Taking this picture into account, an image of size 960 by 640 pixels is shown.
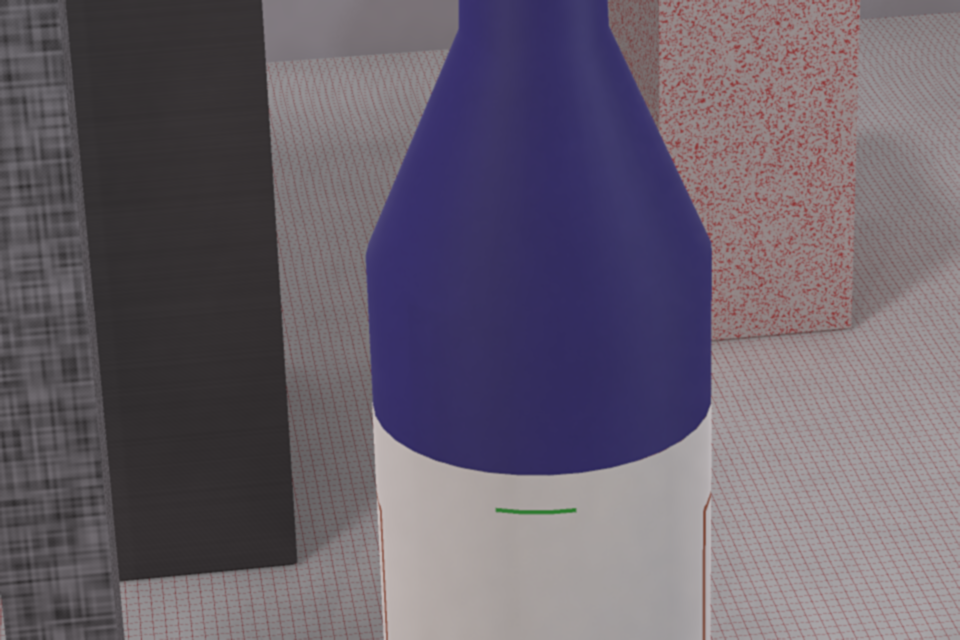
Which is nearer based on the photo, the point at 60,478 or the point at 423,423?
the point at 423,423

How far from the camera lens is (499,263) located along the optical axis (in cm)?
60.6

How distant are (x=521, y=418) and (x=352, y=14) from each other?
3.100 m

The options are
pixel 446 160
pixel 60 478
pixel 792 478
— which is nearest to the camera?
pixel 446 160

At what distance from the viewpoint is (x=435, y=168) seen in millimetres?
614

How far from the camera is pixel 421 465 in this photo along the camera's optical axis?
63.1cm

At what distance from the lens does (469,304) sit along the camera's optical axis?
0.608 m

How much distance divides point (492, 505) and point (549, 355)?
38mm

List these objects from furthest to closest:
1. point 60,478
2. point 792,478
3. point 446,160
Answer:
point 792,478 → point 60,478 → point 446,160

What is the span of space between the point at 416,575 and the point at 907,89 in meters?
2.964

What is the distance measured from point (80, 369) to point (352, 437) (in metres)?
1.000

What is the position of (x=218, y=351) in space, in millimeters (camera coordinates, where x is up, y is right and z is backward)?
(-26, -218, -2430)

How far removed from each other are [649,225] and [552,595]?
8.4 centimetres

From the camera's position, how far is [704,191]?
2.838 metres

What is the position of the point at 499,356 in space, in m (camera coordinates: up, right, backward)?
(-0.008, 0.004, -0.610)

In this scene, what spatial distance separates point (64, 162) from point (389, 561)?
107.6 centimetres

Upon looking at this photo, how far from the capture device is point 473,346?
611 mm

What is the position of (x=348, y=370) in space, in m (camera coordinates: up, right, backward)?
(-0.050, -0.130, -2.876)

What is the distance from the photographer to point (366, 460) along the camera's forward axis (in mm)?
2702

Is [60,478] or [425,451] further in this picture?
[60,478]

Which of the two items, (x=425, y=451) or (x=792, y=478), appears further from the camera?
(x=792, y=478)

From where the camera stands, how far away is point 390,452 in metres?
0.641

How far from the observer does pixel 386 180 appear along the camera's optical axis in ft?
10.905
